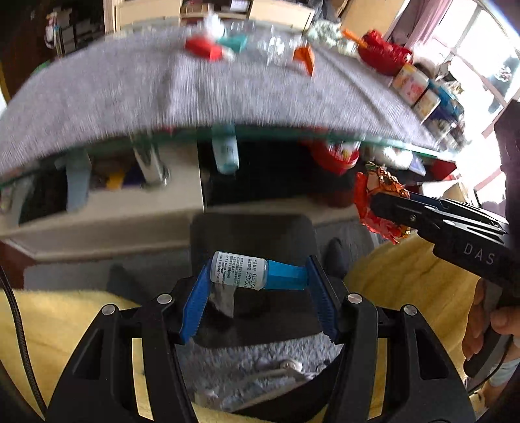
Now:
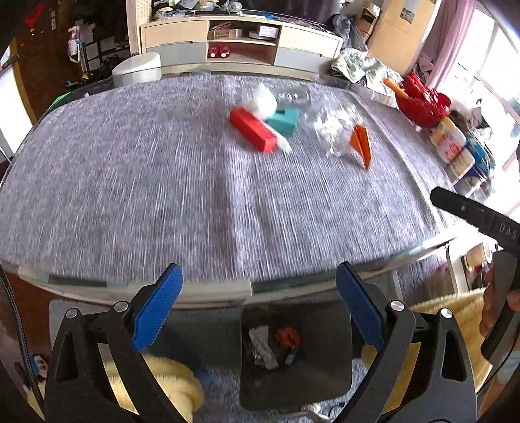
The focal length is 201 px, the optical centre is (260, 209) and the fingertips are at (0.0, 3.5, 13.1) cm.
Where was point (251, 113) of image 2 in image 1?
[202, 36]
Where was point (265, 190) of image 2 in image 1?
[206, 77]
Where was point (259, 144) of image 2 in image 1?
[206, 54]
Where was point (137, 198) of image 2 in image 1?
[99, 94]
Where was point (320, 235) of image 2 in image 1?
[253, 102]
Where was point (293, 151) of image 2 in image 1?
[238, 61]
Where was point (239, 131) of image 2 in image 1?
[191, 51]
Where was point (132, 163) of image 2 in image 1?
[99, 77]
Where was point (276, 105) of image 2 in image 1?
[226, 33]
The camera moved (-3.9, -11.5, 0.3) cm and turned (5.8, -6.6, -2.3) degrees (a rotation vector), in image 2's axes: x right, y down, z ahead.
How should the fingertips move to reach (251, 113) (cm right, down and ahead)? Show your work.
Match in image 1: (202, 36)
Lens distortion: too large to triangulate
Estimated depth ≈ 23.4 cm
Right of the camera ≈ -1.2 cm
Down from the camera ≈ -12.2 cm
From the fingertips = (right, down, depth) - fingertips = (-1.2, -12.2, 23.4) - (0.0, 3.5, 13.1) = (-1.2, -15.7, 10.3) cm
Between the fingers? no
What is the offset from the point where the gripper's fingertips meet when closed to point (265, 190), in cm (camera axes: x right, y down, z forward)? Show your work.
Match in image 1: (206, 77)
Lens distortion: too large to triangulate
Estimated depth ≈ 20.6 cm
Right of the camera = (x - centre x) × depth / focal length = (265 - 260) × 20.6 / 201 = 0.5 cm
Down from the camera = (y - centre y) × depth / focal length = (190 - 209) × 20.6 / 201 = -1.9 cm
From the fingertips = (right, down, depth) - fingertips = (0.5, -1.9, 20.6) - (0.0, 3.5, 13.1) = (0.5, -5.4, 7.5) cm
Between the fingers? no
